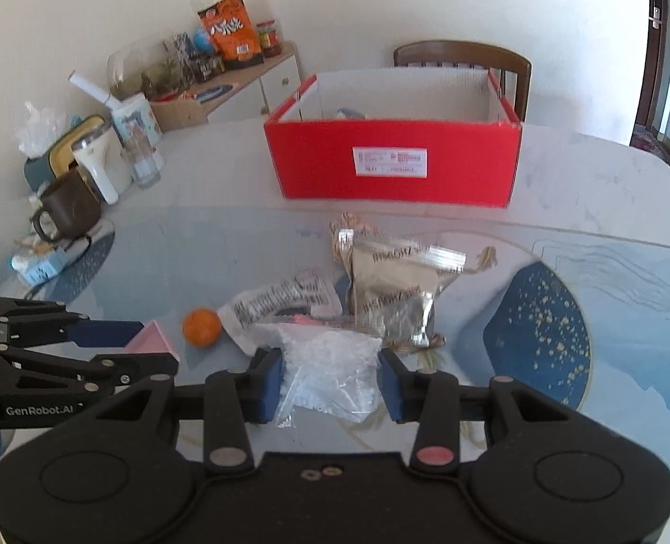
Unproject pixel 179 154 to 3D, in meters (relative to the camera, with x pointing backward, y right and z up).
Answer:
(-0.628, -0.311, 0.234)

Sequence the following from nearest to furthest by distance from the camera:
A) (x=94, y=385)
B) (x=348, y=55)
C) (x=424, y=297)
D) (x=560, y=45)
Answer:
(x=94, y=385)
(x=424, y=297)
(x=560, y=45)
(x=348, y=55)

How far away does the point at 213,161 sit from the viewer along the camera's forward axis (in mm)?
568

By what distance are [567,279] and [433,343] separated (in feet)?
0.53

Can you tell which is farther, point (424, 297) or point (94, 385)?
point (424, 297)

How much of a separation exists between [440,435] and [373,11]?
1.24 m

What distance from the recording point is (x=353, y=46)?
3.400 feet

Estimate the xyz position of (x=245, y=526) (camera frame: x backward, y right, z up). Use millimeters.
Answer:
(-40, -13, -37)

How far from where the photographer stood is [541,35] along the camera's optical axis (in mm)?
795

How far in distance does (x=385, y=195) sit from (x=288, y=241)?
0.12 metres

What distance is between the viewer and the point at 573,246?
12.39 inches

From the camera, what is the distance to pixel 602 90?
32.78 inches

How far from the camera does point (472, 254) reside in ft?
1.09

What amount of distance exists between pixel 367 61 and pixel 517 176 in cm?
90.8

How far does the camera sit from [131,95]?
0.74 meters

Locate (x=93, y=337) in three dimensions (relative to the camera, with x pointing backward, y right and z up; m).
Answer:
(-0.193, -0.162, -0.044)

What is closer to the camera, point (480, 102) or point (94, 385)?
point (94, 385)

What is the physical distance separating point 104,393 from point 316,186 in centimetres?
33.8

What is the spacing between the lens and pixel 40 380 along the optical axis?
0.10 metres

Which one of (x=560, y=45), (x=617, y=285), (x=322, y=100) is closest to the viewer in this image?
(x=617, y=285)

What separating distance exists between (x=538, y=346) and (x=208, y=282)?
32.7cm

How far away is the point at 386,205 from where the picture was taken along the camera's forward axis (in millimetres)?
403

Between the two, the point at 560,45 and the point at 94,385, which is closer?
the point at 94,385
